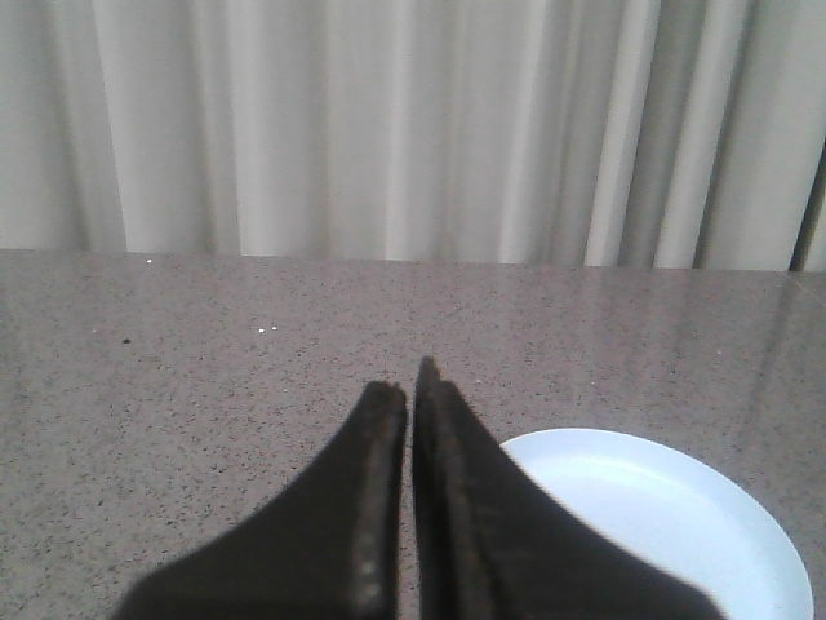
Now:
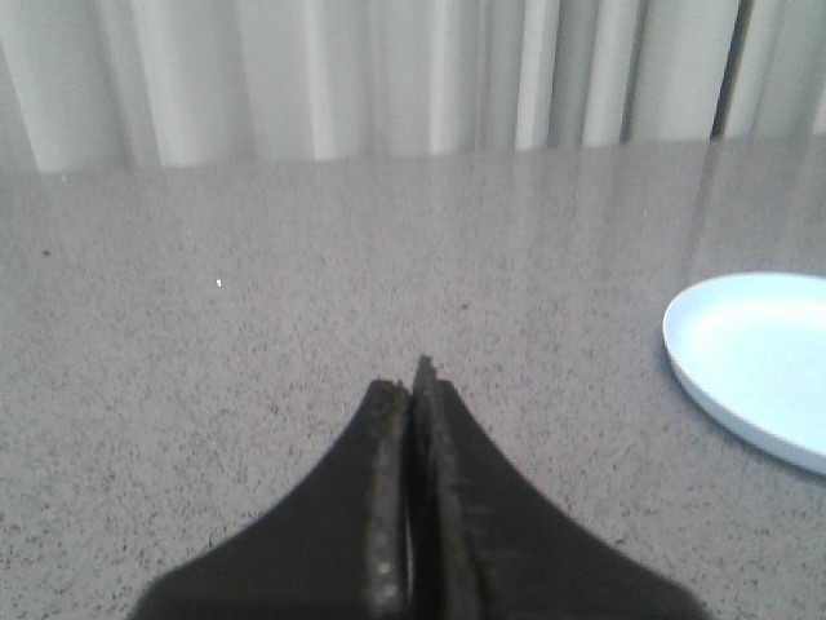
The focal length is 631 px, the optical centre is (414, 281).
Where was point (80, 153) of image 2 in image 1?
[168, 237]
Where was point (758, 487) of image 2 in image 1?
out of view
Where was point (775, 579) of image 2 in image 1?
out of view
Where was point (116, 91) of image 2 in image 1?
[209, 184]
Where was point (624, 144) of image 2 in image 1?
[697, 270]
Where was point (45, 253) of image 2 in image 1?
[126, 341]
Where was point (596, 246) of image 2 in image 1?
[667, 387]
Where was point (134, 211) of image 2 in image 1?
[212, 302]
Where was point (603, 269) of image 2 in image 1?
[674, 416]
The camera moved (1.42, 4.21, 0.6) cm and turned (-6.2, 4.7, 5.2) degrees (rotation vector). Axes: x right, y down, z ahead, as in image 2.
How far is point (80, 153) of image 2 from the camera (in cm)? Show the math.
In image 1: (168, 237)
Lens distortion: small
With the camera's turn undone = (168, 237) rotated by (6.2, -4.7, -5.2) degrees = (97, 191)
Parallax in y = 191 - 153 = 38 px
Pixels from centre = 191 - 281 = -90 px
Depth = (focal length · move down - pixels from centre · move ahead) / parallax = (631 · 4.21 - (-90) · 0.6) / 38 = (2656.51 - (-54)) / 38 = 2710.51 / 38 = 71.3 cm
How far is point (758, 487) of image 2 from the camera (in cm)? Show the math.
In image 1: out of view, so can't triangulate
Depth by eye ≈ 30.5 cm
